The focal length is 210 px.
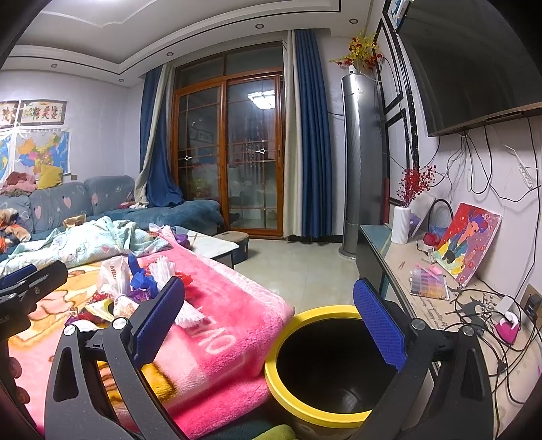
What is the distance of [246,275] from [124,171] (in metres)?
2.954

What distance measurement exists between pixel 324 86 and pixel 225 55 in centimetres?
159.9

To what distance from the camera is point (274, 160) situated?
253.7 cm

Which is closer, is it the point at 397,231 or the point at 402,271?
the point at 402,271

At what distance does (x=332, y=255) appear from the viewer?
1.989m

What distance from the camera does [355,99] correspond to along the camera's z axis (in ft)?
5.174

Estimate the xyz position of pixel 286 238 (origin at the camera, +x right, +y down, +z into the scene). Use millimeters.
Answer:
(202, 194, 2499)

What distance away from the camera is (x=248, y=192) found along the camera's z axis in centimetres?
273.5

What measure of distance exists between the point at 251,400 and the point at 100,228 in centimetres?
73.9

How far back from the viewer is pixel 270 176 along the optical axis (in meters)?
2.597

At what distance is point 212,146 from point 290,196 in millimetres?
1331

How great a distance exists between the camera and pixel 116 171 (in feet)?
8.933

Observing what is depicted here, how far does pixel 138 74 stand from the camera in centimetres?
224.1

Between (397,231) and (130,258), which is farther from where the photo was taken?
(397,231)

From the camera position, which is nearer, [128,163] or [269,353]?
[269,353]

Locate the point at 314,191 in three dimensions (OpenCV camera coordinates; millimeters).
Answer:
(466, -318, 2112)

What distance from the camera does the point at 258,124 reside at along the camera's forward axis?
248.4 centimetres

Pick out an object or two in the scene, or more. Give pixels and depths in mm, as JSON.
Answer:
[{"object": "yellow-rimmed bin", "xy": [305, 396], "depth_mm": 352}]
